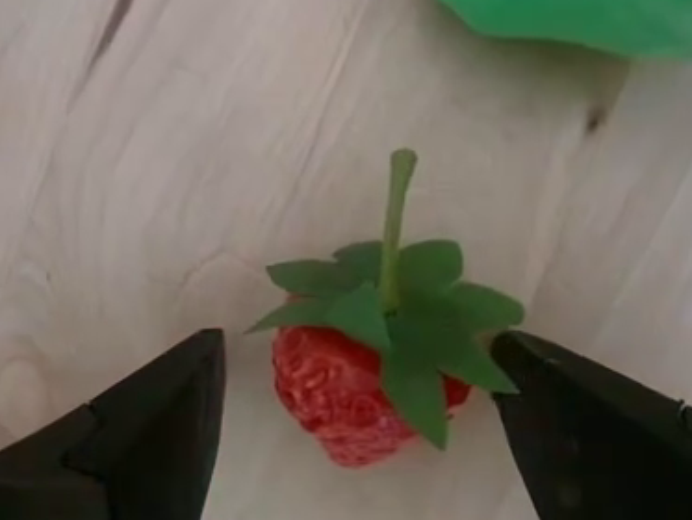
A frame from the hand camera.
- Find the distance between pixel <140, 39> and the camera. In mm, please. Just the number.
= 103
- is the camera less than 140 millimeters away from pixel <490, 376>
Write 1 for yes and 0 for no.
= 1
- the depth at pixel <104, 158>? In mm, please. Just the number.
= 105
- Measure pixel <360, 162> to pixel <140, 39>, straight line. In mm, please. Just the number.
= 45
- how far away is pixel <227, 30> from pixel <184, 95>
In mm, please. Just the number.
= 14
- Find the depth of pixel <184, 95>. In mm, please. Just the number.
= 104
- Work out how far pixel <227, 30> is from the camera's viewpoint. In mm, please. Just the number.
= 103
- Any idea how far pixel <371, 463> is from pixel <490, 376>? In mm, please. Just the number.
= 29
